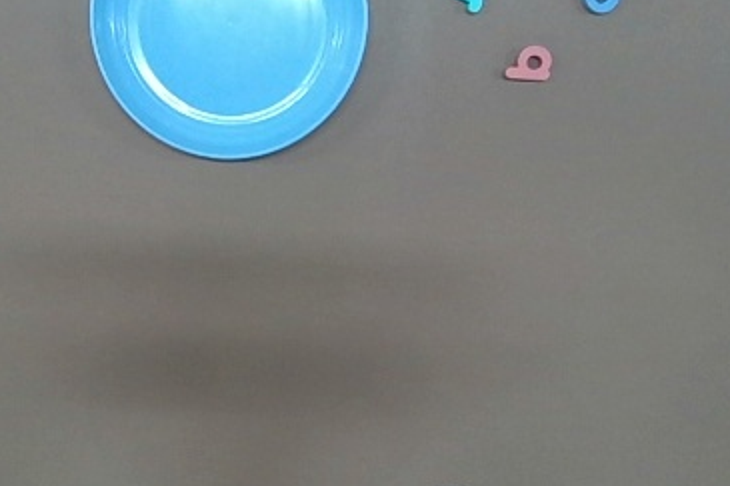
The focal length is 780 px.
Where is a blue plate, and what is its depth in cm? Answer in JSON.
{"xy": [231, 15], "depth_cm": 56.6}
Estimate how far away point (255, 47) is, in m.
0.570
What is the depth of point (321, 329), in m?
0.616
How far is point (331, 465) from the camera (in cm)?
63.8
